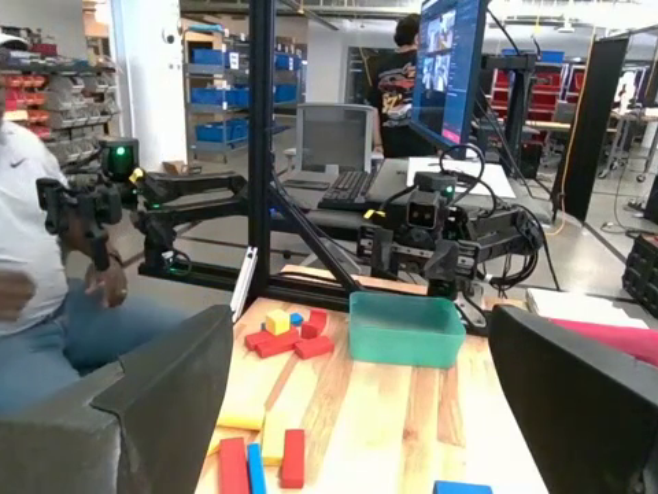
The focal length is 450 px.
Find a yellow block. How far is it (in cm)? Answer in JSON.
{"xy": [277, 324], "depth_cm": 74.5}
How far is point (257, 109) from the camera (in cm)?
77.0
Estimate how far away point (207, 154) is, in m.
4.945
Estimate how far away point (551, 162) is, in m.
4.606
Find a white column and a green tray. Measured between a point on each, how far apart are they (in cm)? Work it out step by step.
White column: pixel (152, 100), depth ≈ 347.0 cm
Green tray: pixel (414, 320), depth ≈ 82.6 cm
Offset across the image ≈ 196.4 cm
Depth offset = 347.0 - 82.6 = 264.4 cm
Total distance = sqrt(offset across the image^2 + depth offset^2) = sqrt(196.4^2 + 264.4^2) = 329.4 cm
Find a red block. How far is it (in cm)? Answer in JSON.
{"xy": [232, 450], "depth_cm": 51.7}
